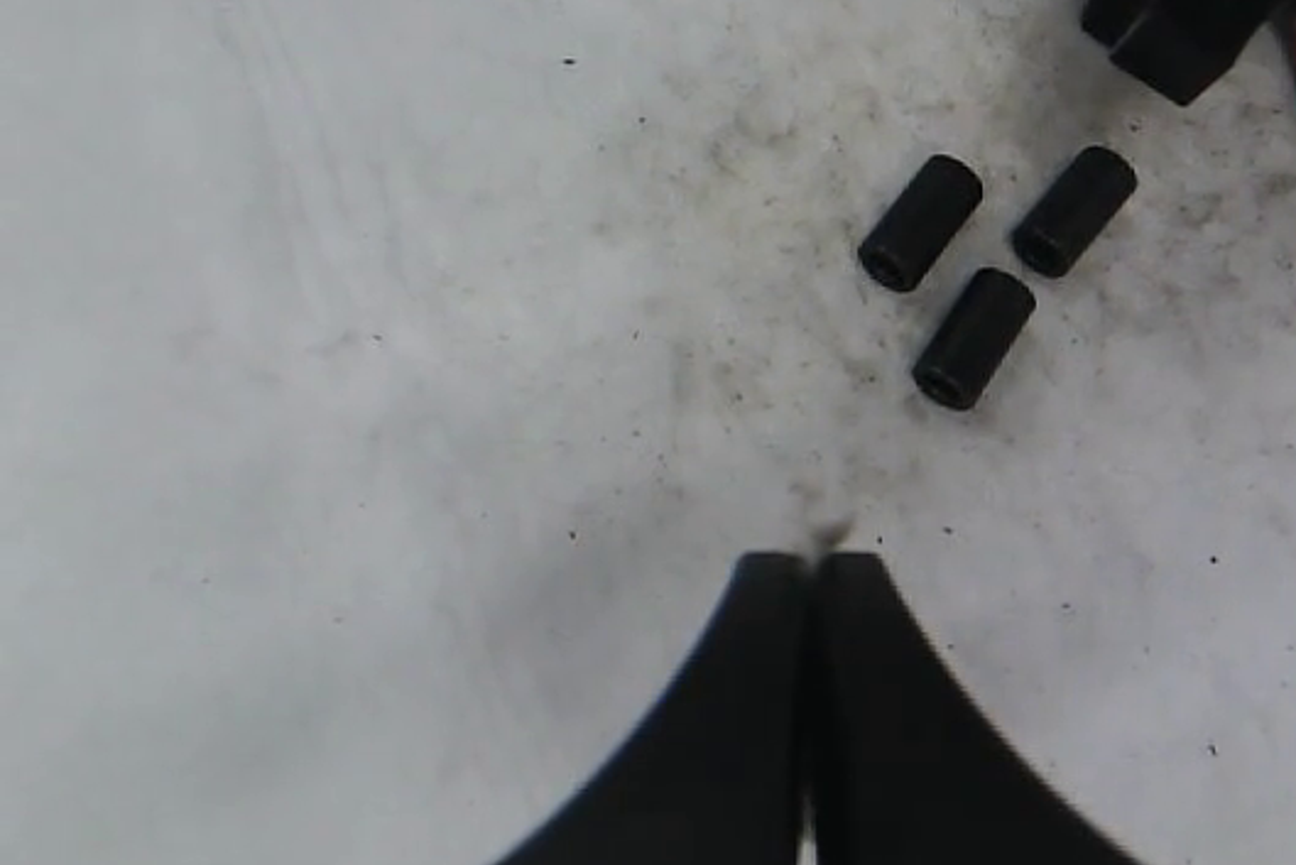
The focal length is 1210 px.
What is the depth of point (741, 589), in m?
0.105
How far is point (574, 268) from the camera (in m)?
0.295
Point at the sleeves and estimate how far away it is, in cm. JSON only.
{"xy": [976, 339], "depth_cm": 29.7}
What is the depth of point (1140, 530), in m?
0.308
